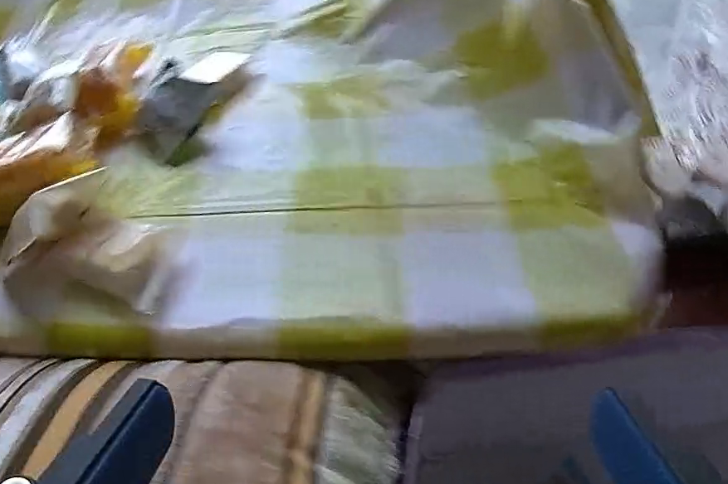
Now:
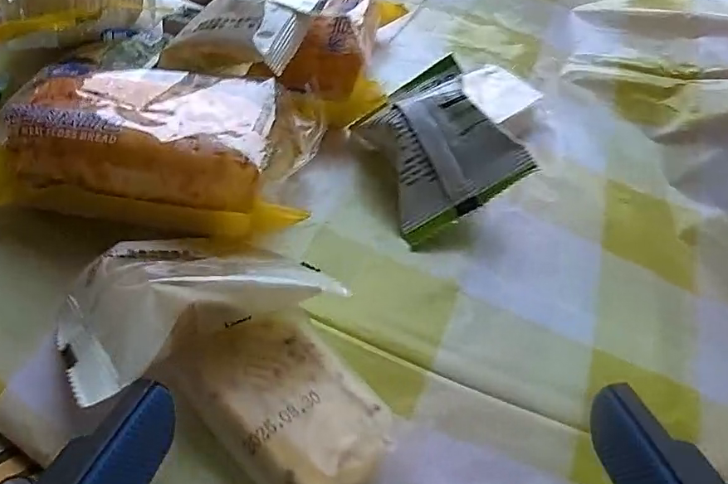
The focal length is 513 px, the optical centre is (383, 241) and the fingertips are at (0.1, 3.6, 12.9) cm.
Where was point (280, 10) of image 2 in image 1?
[61, 78]
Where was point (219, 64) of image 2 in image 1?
[38, 122]
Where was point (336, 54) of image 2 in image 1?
[100, 88]
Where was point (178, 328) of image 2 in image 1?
[55, 219]
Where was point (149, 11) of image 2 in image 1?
out of view
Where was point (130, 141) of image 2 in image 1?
out of view
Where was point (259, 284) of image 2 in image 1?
[77, 181]
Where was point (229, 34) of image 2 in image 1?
[37, 105]
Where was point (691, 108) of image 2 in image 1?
[364, 9]
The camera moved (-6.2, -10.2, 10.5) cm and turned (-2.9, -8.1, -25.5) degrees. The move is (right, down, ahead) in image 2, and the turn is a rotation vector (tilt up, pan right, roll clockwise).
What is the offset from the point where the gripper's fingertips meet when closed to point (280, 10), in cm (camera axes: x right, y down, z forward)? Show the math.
Same point in image 1: (61, 78)
Lens distortion: too large to triangulate
Estimated depth ≈ 18.9 cm
Right of the camera ≈ -4.2 cm
Down from the camera ≈ -9.3 cm
From the fingertips = (right, down, depth) − fingertips = (-4.2, -9.3, 18.9) − (0.1, 3.6, 12.9) = (-4.3, -12.9, 6.0) cm
Between the fingers? no
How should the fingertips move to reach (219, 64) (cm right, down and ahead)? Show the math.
Same point in image 1: (38, 122)
Lens distortion: too large to triangulate
Estimated depth ≈ 18.4 cm
Right of the camera ≈ -6.4 cm
Down from the camera ≈ -6.9 cm
From the fingertips = (right, down, depth) − fingertips = (-6.4, -6.9, 18.4) − (0.1, 3.6, 12.9) = (-6.5, -10.5, 5.5) cm
Between the fingers? no
